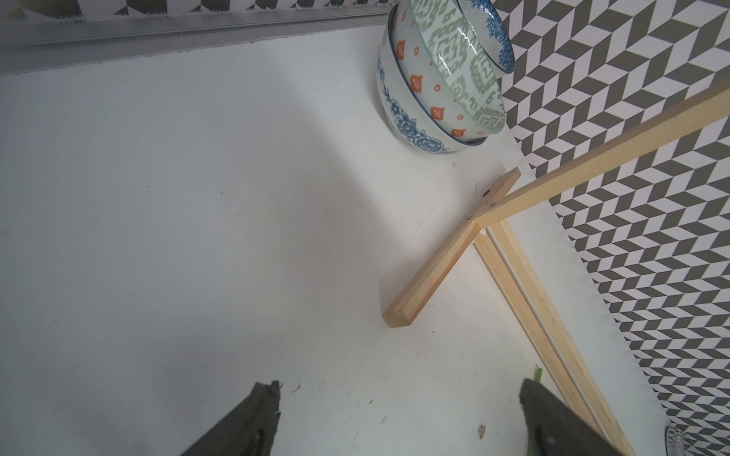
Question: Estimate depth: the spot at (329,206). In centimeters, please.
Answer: 19.6 cm.

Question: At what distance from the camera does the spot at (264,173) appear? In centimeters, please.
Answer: 17.3 cm.

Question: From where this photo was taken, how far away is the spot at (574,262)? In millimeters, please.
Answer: 447 mm.

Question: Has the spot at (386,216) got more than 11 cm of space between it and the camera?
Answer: Yes.

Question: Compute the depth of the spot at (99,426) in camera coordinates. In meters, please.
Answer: 0.103 m.

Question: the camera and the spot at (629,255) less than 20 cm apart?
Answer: No.

